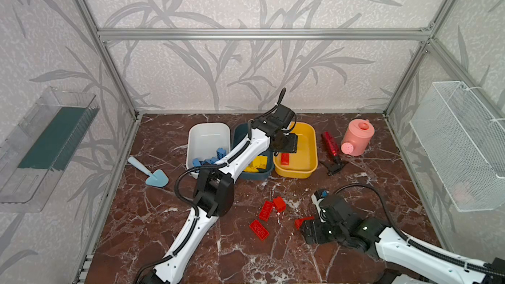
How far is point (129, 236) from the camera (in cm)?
87.3
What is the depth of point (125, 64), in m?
1.077
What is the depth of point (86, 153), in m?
0.934
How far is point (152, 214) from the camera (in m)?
0.920
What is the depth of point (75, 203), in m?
0.877
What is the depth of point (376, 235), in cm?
58.4
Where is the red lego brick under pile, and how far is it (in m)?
(262, 233), 0.863 m
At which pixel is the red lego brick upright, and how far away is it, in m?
(267, 207), 0.918 m
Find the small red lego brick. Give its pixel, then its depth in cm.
(280, 205), 91.9 cm
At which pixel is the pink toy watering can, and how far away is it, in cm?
(359, 133), 100.2 cm
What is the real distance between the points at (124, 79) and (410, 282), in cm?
117.4
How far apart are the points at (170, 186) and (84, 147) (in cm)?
32.0
